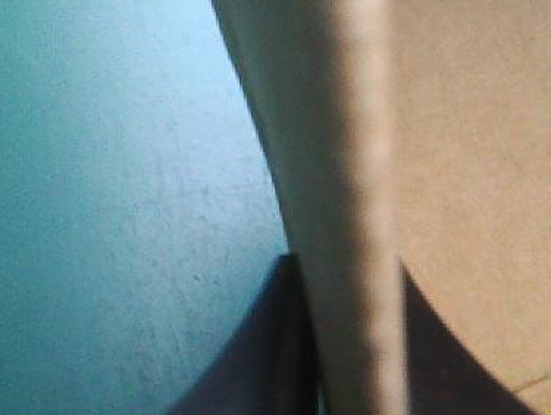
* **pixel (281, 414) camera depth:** 8cm
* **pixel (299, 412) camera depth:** 8cm
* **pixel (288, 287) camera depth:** 10cm
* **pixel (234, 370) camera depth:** 9cm
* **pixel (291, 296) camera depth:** 10cm
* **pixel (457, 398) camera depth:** 8cm
